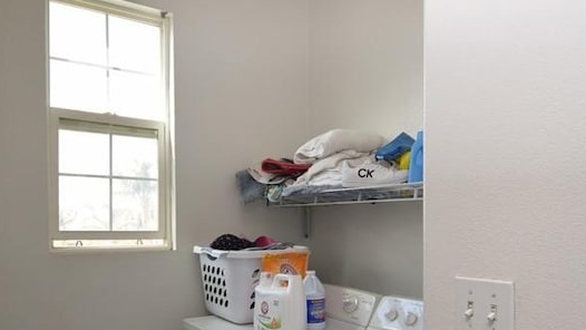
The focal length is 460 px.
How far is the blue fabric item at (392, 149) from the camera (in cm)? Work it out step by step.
Edge pixels: (378, 160), (412, 136)
Physical size ≈ 16.7 cm
Size in pixels = sqrt((412 - 378)^2 + (160 - 136)^2) = 42 px
Depth = focal length * physical size / size in pixels = 460 * 16.7 / 42 = 182.9 cm
